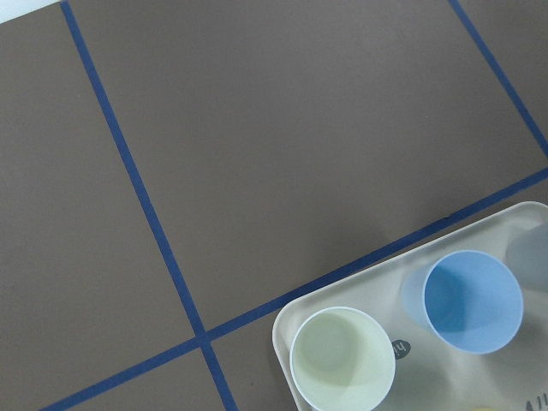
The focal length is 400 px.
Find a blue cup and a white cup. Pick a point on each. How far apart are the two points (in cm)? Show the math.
Blue cup: pixel (465, 297), depth ~ 36.3 cm
White cup: pixel (341, 354), depth ~ 36.7 cm
Gap across the image ~ 12.5 cm
Depth gap = 36.7 - 36.3 = 0.4 cm
Straight-line distance = sqrt(gap across the image**2 + depth gap**2) = sqrt(12.5**2 + 0.4**2) = 12.5 cm
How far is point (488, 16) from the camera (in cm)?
44.7
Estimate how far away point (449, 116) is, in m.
0.422
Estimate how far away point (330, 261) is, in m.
0.388
